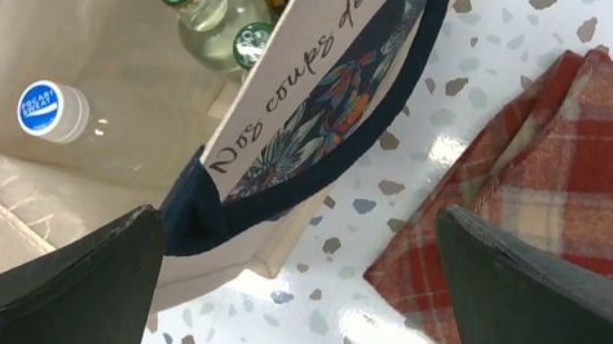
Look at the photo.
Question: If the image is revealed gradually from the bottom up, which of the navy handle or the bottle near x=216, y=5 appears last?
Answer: The bottle.

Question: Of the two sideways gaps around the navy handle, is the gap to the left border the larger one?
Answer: No.

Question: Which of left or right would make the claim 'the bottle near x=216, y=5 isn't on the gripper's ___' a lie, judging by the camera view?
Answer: Left.

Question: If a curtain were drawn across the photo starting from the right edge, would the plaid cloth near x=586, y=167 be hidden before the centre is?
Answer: Yes.

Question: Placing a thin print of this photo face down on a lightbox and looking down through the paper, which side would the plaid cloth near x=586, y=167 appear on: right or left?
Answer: Left.

